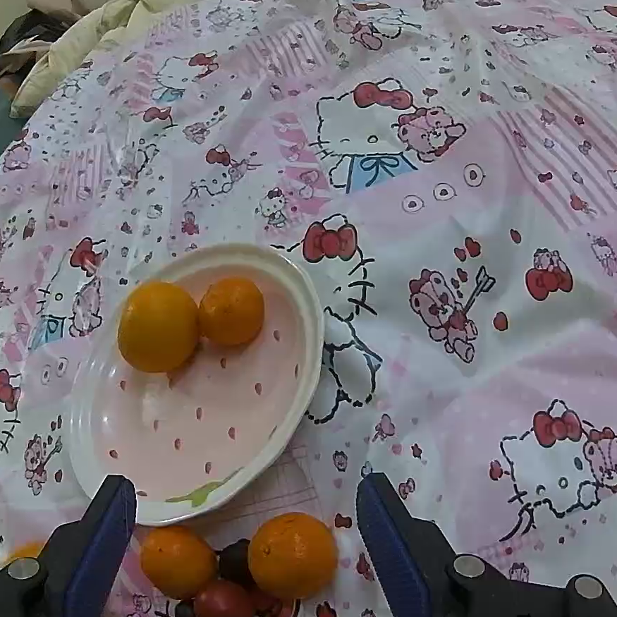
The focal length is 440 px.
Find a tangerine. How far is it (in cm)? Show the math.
Location: (159, 331)
Edge pixels: (157, 281), (157, 372)
Apparent span = 372 - 281 = 91 px
Actual span ≈ 6.1 cm
Depth = focal length · actual span / apparent span = 440 · 6.1 / 91 = 29.5 cm
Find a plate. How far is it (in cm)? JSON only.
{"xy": [190, 442], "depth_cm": 27.3}
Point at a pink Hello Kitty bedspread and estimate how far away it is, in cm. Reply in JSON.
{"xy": [543, 184], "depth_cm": 19.4}
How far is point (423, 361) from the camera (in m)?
0.21
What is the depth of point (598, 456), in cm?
14.0
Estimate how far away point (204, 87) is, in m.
0.44
